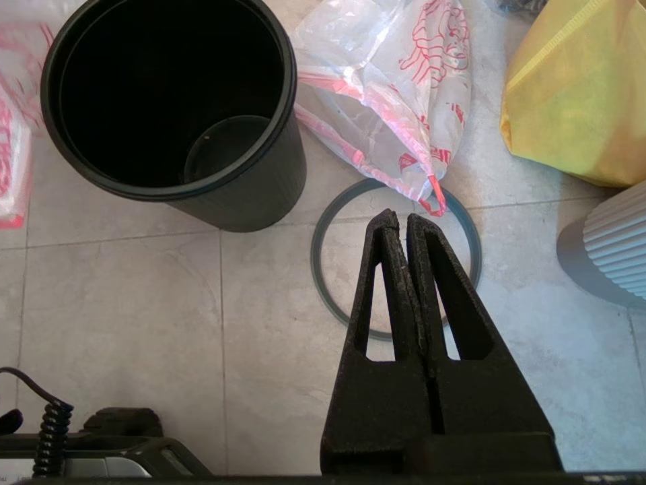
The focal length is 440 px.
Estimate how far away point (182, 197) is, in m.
0.41
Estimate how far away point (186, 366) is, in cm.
64.1
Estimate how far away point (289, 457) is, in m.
0.62
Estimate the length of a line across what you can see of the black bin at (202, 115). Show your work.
Physical size ≈ 24.9 cm
Edges: (44, 115), (293, 115)
Size in pixels = 293 − 44 = 249 px
